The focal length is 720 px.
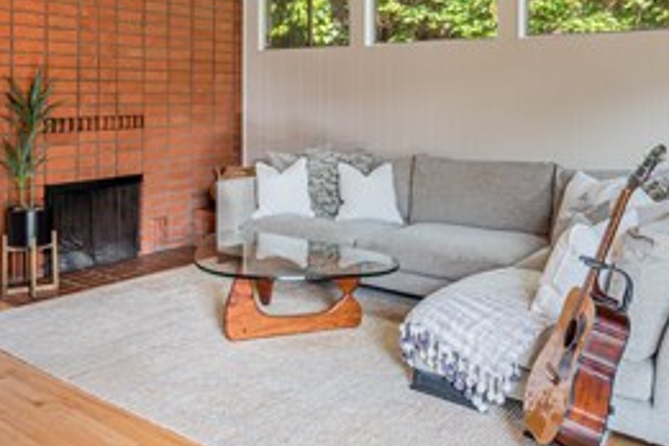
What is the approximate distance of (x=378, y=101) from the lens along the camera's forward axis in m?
5.76

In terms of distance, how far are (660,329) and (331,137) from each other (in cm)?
358

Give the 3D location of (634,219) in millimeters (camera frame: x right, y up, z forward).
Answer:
(1367, 54, 3690)

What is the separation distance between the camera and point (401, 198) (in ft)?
17.3

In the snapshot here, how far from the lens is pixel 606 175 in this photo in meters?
4.63

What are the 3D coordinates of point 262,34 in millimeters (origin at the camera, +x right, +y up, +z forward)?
(-668, 1736, 6398)

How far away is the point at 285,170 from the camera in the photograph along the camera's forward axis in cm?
530

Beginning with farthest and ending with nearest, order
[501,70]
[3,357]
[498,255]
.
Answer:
[501,70], [498,255], [3,357]

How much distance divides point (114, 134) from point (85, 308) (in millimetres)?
1702

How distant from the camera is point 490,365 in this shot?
3046mm

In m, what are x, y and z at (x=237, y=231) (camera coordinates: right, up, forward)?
(-0.67, -0.04, 4.78)

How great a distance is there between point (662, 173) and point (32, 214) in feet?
12.4

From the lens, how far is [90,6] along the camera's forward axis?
5.03 metres

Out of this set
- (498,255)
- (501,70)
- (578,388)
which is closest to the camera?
(578,388)

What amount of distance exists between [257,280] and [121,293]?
135 cm

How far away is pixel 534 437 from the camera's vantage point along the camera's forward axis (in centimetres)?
278

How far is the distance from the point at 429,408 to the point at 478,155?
2613 mm

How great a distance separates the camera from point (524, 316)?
3.13m

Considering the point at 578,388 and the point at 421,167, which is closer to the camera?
the point at 578,388

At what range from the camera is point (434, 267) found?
4.46m

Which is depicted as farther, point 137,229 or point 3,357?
point 137,229

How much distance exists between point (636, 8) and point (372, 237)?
2204mm
